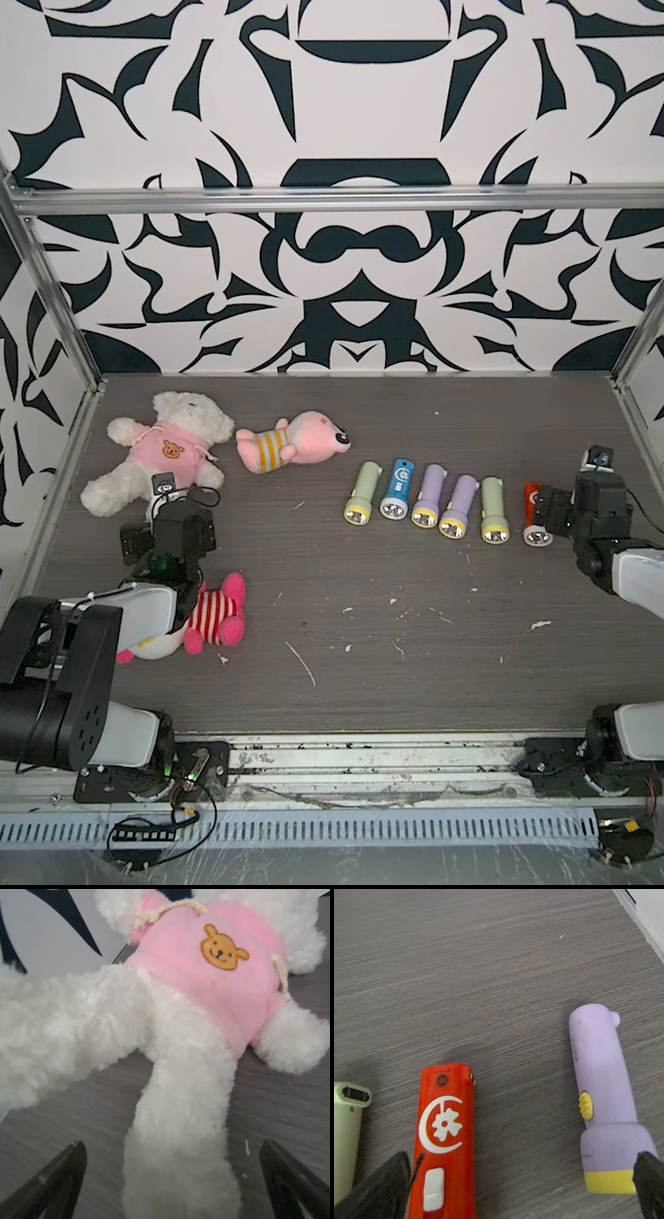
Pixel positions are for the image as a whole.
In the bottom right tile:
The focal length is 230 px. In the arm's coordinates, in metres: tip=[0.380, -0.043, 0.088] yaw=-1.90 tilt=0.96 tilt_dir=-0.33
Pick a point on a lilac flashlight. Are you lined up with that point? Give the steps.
Lilac flashlight: pixel (606, 1094)
Spot straight below the gripper: (528, 1163)
Gap right in the picture ≈ 0.051 m
Gap up in the picture ≈ 0.039 m
Picture right, in the arm's axes = (cos(yaw), sin(yaw)) = (cos(-1.90), sin(-1.90)) = (-0.323, -0.946)
Picture up, in the arm's axes = (-sin(yaw), cos(yaw)) = (0.946, -0.323)
Move = gap right · picture right + gap up · picture up = 0.051 · (-0.323, -0.946) + 0.039 · (0.946, -0.323) = (0.020, -0.061) m
Target = tip + move = (0.380, -0.043) + (0.020, -0.061) = (0.400, -0.104) m
Length of the move = √(0.020² + (-0.061)²) = 0.064 m
Lined up (within 0.02 m)? 0.064 ≥ 0.02, so no
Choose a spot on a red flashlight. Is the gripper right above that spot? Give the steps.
Red flashlight: pixel (445, 1137)
Spot straight below the gripper: (528, 1163)
Gap right in the picture ≈ -0.050 m
Gap up in the picture ≈ 0.013 m
Picture right, in the arm's axes = (cos(yaw), sin(yaw)) = (cos(-1.90), sin(-1.90)) = (-0.323, -0.946)
Picture up, in the arm's axes = (-sin(yaw), cos(yaw)) = (0.946, -0.323)
Move = gap right · picture right + gap up · picture up = -0.050 · (-0.323, -0.946) + 0.013 · (0.946, -0.323) = (0.028, 0.043) m
Target = tip + move = (0.380, -0.043) + (0.028, 0.043) = (0.408, 0.000) m
Length of the move = √(0.028² + 0.043²) = 0.051 m
Lined up (within 0.02 m)? 0.051 ≥ 0.02, so no
